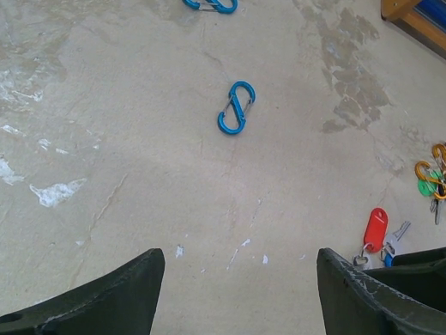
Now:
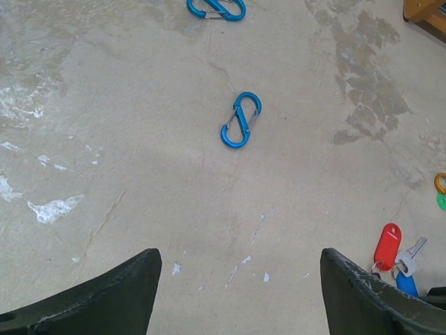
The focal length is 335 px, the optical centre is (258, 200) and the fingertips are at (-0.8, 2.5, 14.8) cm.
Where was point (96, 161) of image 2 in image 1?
[97, 146]
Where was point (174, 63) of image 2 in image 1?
[170, 51]
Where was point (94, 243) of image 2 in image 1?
[98, 226]
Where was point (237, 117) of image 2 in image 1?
[233, 105]
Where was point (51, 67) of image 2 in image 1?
[49, 52]
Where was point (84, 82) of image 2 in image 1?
[83, 67]
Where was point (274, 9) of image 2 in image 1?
[263, 4]
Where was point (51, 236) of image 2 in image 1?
[54, 220]
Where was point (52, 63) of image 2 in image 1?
[51, 48]
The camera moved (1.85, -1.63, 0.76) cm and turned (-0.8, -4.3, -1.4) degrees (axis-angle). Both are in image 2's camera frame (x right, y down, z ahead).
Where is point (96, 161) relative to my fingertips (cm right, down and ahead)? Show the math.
Match in image 1: (97, 146)
Lens distortion: small
Without the rotation = (97, 146) rotated by (0.8, 4.3, 1.4) degrees = (128, 139)
Shift in x = 128 − 96 = 32 px
Pixels from centre = 128 − 258 = -130 px
Depth = (focal length × move right − pixels from centre × move ahead) ÷ shift = (335 × 1.85 − (-130) × 0.76) ÷ 32 = (619.75 − (-98.8)) ÷ 32 = 718.55 ÷ 32 = 22.5 cm
Right of the camera = (x − centre x) × depth ÷ focal length = (96 − 258) × 22.5 ÷ 335 = -10.9 cm
Down from the camera = (y − centre y) × depth ÷ focal length = (161 − 200) × 22.5 ÷ 335 = -2.6 cm
From the fingertips = (right, down, depth) − fingertips = (-10.9, -2.6, 22.5) − (-0.8, 2.5, 14.8) = (-10.1, -5.1, 7.7) cm
Between the fingers? no
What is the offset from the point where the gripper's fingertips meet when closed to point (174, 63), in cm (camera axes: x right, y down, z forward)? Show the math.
Match in image 1: (170, 51)
Lens distortion: small
Without the rotation = (170, 51) rotated by (0.8, 4.3, 1.4) degrees = (200, 46)
Shift in x = 200 − 174 = 26 px
Pixels from centre = 200 − 258 = -58 px
Depth = (focal length × move right − pixels from centre × move ahead) ÷ shift = (335 × 1.85 − (-58) × 0.76) ÷ 26 = (619.75 − (-44.08)) ÷ 26 = 663.83 ÷ 26 = 25.5 cm
Right of the camera = (x − centre x) × depth ÷ focal length = (174 − 258) × 25.5 ÷ 335 = -6.4 cm
Down from the camera = (y − centre y) × depth ÷ focal length = (63 − 200) × 25.5 ÷ 335 = -10.4 cm
From the fingertips = (right, down, depth) − fingertips = (-6.4, -10.4, 25.5) − (-0.8, 2.5, 14.8) = (-5.6, -12.9, 10.7) cm
Between the fingers? no
